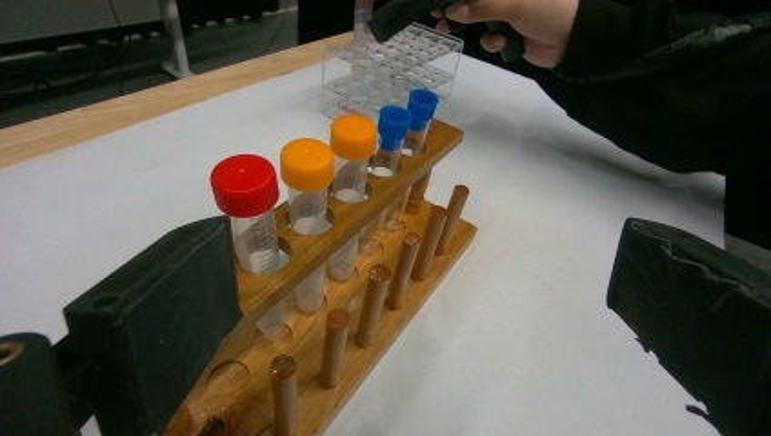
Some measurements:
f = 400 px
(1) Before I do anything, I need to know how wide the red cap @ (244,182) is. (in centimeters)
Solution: 2.0
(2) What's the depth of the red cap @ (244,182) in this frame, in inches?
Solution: 4.9
